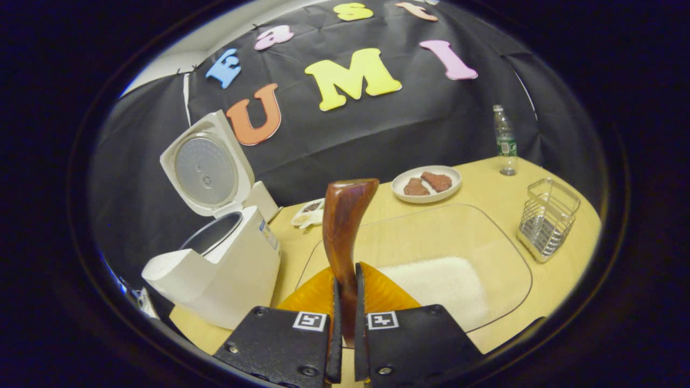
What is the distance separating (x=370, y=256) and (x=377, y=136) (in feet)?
1.674

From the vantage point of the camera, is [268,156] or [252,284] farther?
[268,156]

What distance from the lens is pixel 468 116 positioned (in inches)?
19.80

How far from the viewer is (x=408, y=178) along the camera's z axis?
1.699 feet

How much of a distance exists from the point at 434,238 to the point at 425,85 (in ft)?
2.120

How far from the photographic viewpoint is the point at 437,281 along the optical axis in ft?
0.585

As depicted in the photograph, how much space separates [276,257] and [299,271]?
0.060 m

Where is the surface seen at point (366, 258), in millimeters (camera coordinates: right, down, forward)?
(38, 122, 288)

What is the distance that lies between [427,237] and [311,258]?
0.779 ft

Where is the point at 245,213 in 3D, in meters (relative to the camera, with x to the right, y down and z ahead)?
(-0.180, 0.032, 0.274)

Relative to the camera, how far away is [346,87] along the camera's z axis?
21.87 inches

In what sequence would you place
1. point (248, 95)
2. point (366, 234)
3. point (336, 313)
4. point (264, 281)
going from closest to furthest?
point (336, 313)
point (264, 281)
point (366, 234)
point (248, 95)

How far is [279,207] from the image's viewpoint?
72.2 centimetres

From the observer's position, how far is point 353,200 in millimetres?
84

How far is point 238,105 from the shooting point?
0.605 m

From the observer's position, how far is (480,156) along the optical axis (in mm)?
570

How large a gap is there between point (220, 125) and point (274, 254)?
0.961 ft

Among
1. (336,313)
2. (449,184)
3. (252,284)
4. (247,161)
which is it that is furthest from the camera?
(449,184)

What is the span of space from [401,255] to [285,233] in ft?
1.177

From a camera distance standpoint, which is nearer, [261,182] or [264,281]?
[264,281]

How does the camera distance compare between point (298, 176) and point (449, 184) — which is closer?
point (449, 184)

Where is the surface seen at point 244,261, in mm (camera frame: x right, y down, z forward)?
(-139, 100, 194)

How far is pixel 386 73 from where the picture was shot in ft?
1.651
